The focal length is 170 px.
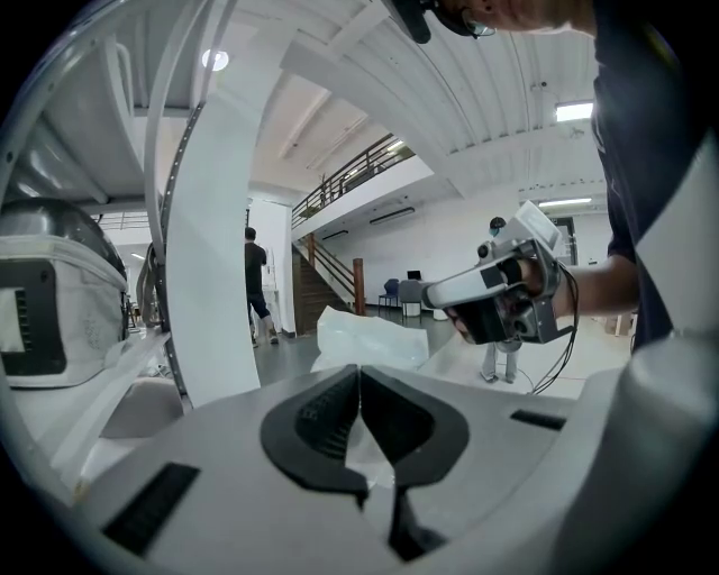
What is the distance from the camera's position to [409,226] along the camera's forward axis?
11.842 ft

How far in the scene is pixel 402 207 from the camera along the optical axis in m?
3.537

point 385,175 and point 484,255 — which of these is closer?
point 484,255

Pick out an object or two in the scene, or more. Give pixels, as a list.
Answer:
- translucent bag (370, 334)

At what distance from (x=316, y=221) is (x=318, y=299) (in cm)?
210.1

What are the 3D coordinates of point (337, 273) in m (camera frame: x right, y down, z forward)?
(-0.506, -0.310, 4.053)

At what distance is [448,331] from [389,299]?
6.406ft

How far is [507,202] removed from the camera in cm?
226.0

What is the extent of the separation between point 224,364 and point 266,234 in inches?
118.68

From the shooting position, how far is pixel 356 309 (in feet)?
11.055

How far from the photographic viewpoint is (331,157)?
468.6 centimetres

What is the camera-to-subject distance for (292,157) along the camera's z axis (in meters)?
4.688

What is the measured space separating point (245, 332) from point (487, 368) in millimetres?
2050

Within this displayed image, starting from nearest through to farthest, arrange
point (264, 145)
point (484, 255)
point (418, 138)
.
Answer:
point (484, 255), point (418, 138), point (264, 145)

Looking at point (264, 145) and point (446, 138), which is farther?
point (264, 145)

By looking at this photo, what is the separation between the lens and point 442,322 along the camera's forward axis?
2.704 m

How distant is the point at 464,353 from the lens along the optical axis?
2057 millimetres

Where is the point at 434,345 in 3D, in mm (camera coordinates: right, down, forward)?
(925, 725, 1918)
